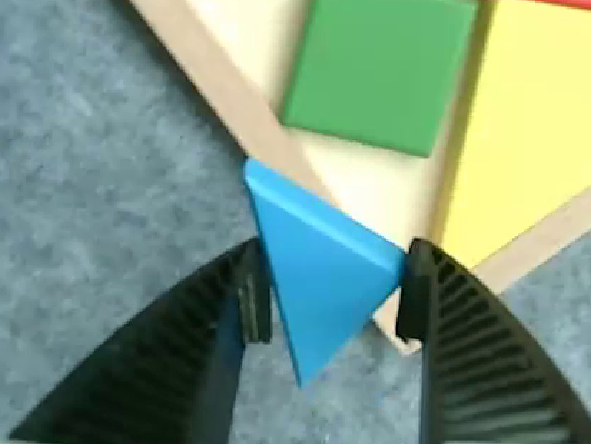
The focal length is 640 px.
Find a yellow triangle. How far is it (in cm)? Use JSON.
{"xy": [578, 112], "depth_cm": 14.5}
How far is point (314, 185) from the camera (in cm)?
14.6
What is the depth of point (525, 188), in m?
0.15
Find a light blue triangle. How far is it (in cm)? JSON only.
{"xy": [328, 269], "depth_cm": 11.2}
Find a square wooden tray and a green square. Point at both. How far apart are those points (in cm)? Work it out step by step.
Square wooden tray: pixel (179, 13), depth ≈ 13.6 cm
Green square: pixel (378, 59), depth ≈ 13.8 cm
Difference in the image plane ≈ 4.3 cm
Depth difference = 13.8 − 13.6 = 0.2 cm
Straight-line distance = √(difference in the image plane² + depth difference²) = √(4.3² + 0.2²) = 4.3 cm
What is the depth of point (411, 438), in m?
0.17
